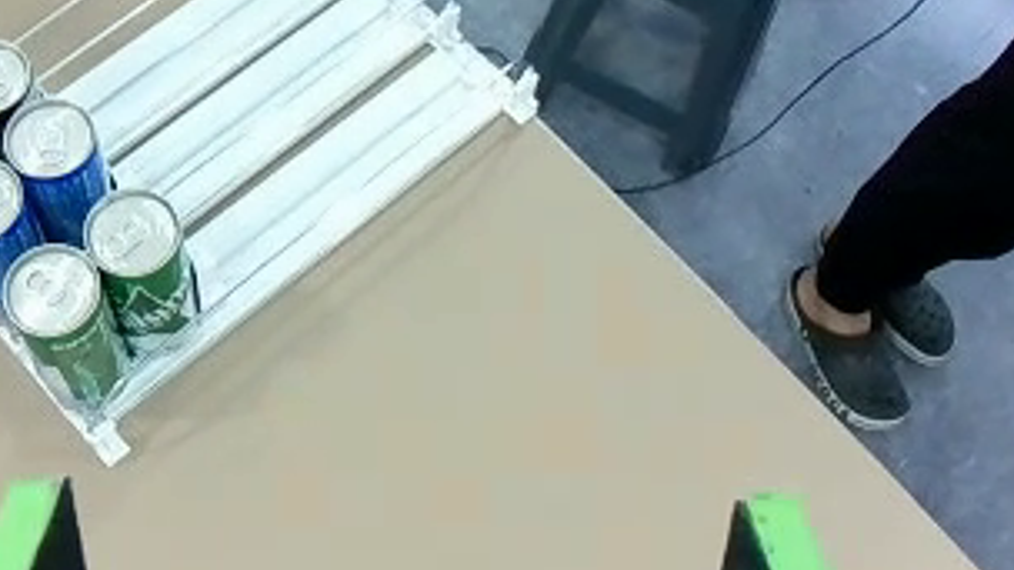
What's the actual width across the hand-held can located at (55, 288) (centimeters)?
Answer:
4.4 centimeters
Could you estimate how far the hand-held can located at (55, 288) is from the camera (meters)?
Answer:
0.603 meters
